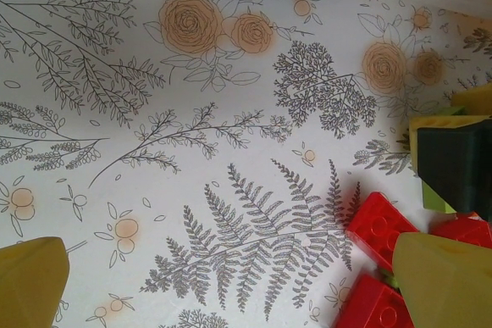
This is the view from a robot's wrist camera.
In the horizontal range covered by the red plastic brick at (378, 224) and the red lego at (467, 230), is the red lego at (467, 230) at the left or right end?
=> right
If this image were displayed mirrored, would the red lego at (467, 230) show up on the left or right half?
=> left
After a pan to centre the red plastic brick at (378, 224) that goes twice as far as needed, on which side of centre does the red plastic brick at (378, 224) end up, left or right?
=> left
